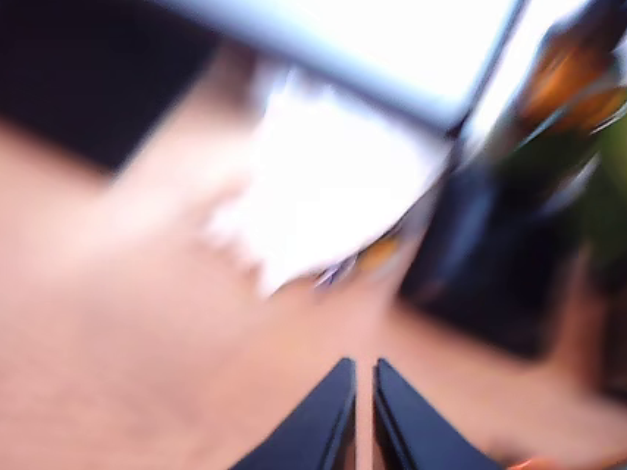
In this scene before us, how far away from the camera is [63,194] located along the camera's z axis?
41.4 cm

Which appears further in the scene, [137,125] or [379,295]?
[137,125]

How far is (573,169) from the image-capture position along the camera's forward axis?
393 mm

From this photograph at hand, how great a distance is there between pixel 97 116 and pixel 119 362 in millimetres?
165

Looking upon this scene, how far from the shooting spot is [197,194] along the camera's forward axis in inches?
16.69

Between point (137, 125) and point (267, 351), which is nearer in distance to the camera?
point (267, 351)

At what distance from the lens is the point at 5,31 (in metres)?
0.465

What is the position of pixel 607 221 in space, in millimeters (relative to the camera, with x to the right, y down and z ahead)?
(132, -6, 294)

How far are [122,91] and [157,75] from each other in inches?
1.04

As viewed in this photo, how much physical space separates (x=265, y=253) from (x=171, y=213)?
0.214 ft

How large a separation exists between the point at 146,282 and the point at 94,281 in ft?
0.092

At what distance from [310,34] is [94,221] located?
184 mm

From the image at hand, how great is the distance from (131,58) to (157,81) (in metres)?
0.027

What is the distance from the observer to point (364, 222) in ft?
1.262

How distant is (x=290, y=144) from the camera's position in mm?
404

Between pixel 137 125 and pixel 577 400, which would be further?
pixel 137 125

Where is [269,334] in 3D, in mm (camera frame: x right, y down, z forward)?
(-25, 56, 380)

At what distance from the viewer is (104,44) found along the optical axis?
468mm

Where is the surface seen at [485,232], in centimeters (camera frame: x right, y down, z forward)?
(10.4, -0.1, 39.9)

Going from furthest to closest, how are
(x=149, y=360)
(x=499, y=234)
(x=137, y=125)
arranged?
(x=137, y=125)
(x=499, y=234)
(x=149, y=360)

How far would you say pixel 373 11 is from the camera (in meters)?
0.282

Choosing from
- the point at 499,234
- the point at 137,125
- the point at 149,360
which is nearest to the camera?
the point at 149,360

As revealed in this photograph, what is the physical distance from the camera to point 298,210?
395 mm
